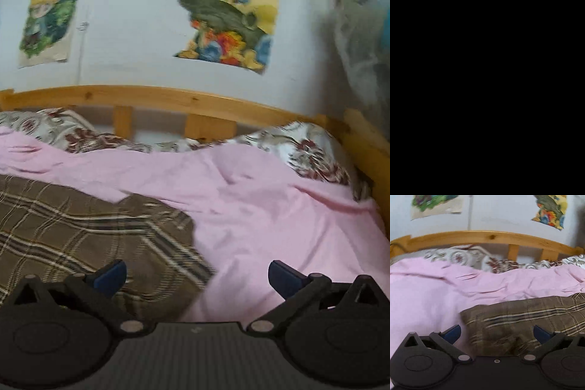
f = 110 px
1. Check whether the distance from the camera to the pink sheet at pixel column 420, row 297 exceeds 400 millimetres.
no
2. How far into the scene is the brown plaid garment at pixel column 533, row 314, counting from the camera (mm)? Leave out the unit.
259
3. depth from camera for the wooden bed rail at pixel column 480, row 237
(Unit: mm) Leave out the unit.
446
